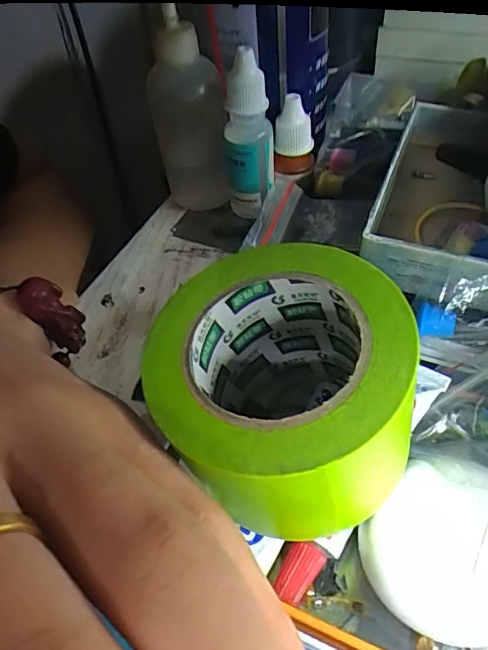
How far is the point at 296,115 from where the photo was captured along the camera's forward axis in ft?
0.796

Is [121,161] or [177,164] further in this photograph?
[121,161]

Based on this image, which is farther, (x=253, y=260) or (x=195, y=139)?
(x=195, y=139)

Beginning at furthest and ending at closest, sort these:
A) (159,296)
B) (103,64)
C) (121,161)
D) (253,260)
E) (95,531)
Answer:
(121,161)
(103,64)
(159,296)
(253,260)
(95,531)

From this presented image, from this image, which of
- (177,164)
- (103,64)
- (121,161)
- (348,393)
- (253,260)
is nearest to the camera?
(348,393)

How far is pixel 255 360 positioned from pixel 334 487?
5.8cm

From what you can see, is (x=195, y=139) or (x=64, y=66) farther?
(x=64, y=66)

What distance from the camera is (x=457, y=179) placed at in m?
0.208

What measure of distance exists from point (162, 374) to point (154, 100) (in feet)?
0.557

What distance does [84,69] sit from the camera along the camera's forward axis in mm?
570

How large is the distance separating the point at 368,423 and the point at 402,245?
7.9cm

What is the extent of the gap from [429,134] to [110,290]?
0.520ft

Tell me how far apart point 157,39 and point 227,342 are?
0.152 m

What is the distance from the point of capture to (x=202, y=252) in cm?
25.1

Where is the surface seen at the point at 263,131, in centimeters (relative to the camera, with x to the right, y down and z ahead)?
(0.9, -8.9, 23.6)

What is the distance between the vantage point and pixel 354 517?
135 mm

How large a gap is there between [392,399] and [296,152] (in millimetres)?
174

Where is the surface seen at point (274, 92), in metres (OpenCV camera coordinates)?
(0.014, -0.109, 0.240)

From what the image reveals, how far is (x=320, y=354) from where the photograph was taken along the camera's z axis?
162mm

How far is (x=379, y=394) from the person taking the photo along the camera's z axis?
10.9 centimetres

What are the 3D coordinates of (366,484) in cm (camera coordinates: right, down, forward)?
(2.9, 3.8, 12.3)

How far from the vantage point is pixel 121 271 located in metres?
0.248

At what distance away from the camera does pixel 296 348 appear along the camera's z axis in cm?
16.3
